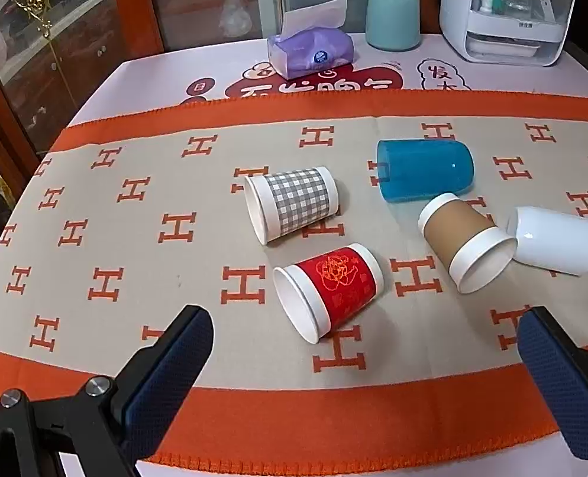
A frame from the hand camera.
Question: distance from camera to the purple tissue box at pixel (x=311, y=53)?
[a] 22.5 inches
[b] 44.7 inches
Answer: a

Question: Estimate how far from the lens the blue plastic cup at pixel (x=425, y=168) is.
[a] 7.2 inches
[b] 10.2 inches
[c] 5.1 inches
[d] 14.4 inches
Answer: d

Question: Does the teal canister at pixel (x=394, y=15) lie beyond 16 inches of the camera?
[a] No
[b] Yes
Answer: b

Question: Determine whether the white cup at pixel (x=555, y=241) is positioned at a distance of less than 20 inches from the camera.
[a] No
[b] Yes
Answer: b

Question: Is the red cup at pixel (x=330, y=289) further back in the scene than the point at (x=398, y=121)?
[a] No
[b] Yes
Answer: a

Question: How far off is the brown paper cup at pixel (x=467, y=242) from whoever took this picture?
[a] 11.4 inches
[b] 6.8 inches
Answer: a

